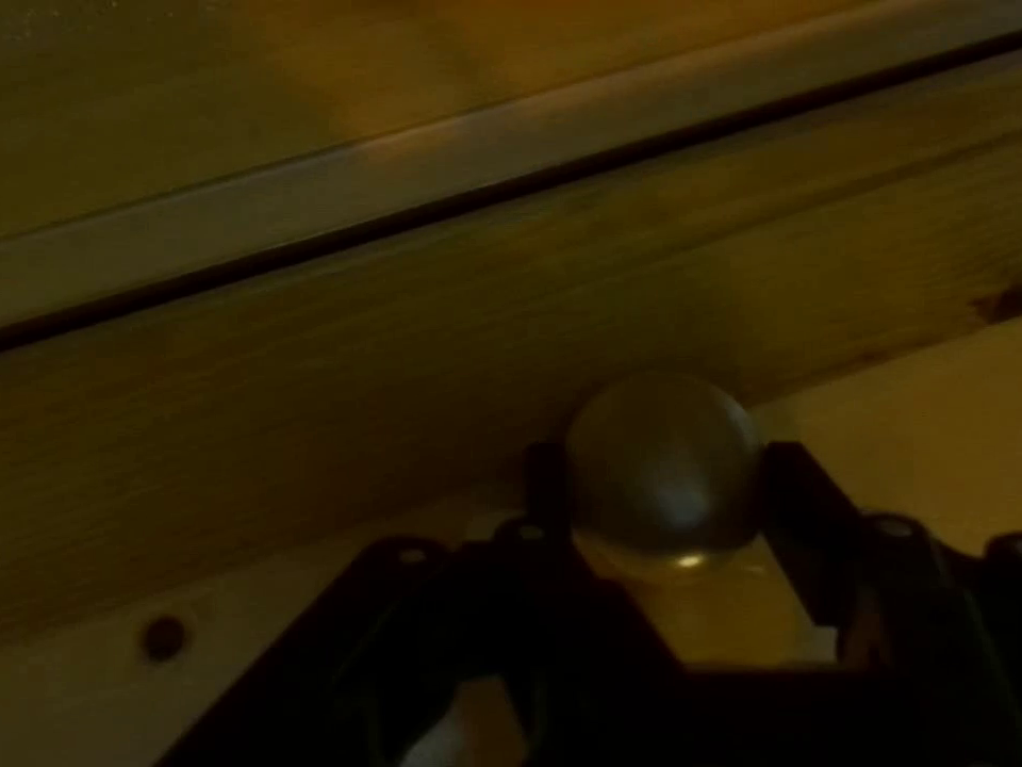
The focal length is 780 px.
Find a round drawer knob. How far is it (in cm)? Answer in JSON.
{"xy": [664, 456], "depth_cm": 16.4}
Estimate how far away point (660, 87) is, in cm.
26.7
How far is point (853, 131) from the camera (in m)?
0.22
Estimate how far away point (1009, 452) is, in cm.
18.8
